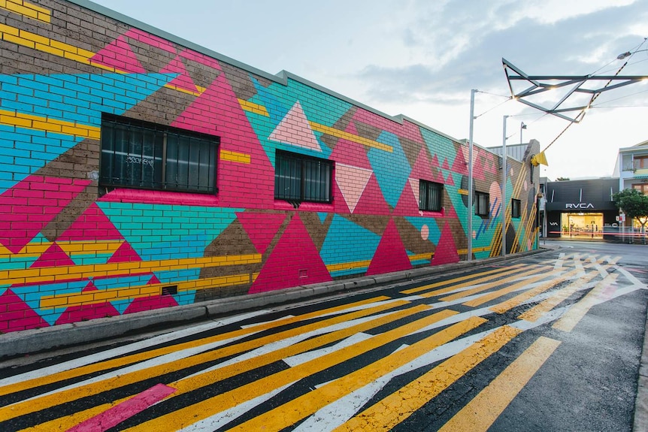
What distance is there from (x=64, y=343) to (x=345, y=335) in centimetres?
370

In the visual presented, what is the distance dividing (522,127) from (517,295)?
17843 mm

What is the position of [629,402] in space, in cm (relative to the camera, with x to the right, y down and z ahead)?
(290, 177, 285)

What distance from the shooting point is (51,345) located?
3811 millimetres

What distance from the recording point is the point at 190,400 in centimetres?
269

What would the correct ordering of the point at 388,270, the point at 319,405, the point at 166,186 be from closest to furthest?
the point at 319,405 < the point at 166,186 < the point at 388,270

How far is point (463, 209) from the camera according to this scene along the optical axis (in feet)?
42.7

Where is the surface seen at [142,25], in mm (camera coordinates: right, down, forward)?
(-3021, -3177, 5004)

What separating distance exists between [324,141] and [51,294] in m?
6.01

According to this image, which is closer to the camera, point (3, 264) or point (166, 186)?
point (3, 264)

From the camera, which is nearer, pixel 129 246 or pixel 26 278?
pixel 26 278

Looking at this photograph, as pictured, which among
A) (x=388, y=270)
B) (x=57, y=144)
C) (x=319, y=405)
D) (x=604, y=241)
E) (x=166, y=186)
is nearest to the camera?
(x=319, y=405)

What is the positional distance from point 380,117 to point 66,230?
8151 millimetres

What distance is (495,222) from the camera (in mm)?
15695

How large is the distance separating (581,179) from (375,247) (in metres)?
41.3

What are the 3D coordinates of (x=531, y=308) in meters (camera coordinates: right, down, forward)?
(4.05, 1.81, 5.88)

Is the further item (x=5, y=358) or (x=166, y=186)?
(x=166, y=186)

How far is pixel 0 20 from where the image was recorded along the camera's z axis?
386cm

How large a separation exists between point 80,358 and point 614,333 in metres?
7.50

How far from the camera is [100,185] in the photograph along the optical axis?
4621mm

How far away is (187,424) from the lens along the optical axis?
7.80ft

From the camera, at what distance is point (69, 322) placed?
13.9 feet

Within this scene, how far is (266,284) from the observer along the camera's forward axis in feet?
21.2
